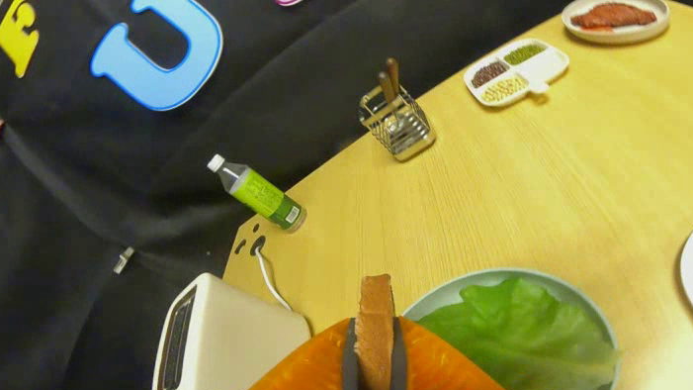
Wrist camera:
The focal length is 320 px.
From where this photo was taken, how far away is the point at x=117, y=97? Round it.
Approximately 0.62 meters

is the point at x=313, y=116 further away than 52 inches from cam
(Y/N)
N

